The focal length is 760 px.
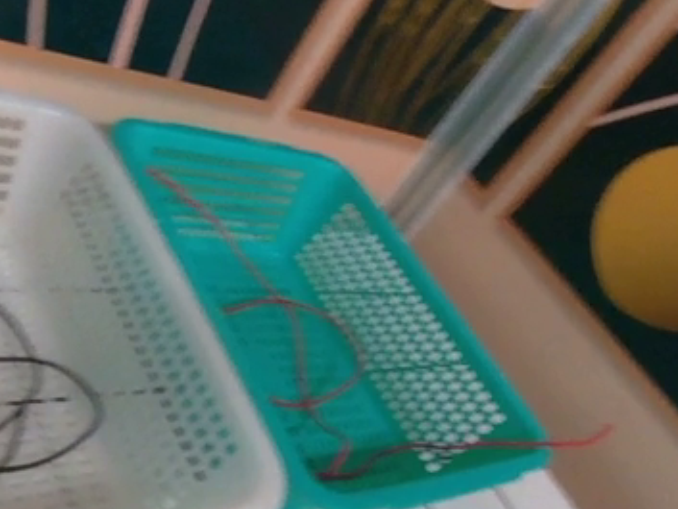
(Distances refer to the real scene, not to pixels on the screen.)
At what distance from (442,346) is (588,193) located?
29.1 cm

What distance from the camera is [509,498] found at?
27.06 inches

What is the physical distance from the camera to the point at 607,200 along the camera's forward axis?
81.7 cm

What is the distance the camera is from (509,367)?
0.872 m

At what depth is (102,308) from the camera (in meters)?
0.497

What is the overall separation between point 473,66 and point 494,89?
0.129 feet

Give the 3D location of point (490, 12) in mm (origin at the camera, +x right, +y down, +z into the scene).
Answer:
(150, -241, 816)

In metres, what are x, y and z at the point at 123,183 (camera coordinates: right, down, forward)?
(-0.148, -0.048, 0.516)

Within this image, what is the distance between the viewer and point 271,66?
2.334 feet

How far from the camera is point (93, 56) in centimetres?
60.3

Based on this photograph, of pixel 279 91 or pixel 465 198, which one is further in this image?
pixel 465 198

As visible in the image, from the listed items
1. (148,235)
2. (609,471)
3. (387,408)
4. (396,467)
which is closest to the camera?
(148,235)

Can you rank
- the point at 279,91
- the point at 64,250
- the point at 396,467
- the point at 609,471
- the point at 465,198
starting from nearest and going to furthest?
the point at 64,250, the point at 396,467, the point at 279,91, the point at 609,471, the point at 465,198

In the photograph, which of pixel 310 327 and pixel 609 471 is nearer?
pixel 310 327

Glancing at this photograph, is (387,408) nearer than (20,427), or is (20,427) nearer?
(20,427)

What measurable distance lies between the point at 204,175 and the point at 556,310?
41.7 centimetres

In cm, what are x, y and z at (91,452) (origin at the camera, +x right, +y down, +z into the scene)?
(-15.6, 12.5, 45.7)

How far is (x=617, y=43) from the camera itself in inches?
32.38

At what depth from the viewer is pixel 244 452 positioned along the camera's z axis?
1.327ft

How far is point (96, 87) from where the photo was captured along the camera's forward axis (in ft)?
2.049

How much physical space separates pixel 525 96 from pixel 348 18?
0.257m

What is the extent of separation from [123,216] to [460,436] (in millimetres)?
319

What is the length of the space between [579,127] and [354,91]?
24.3cm
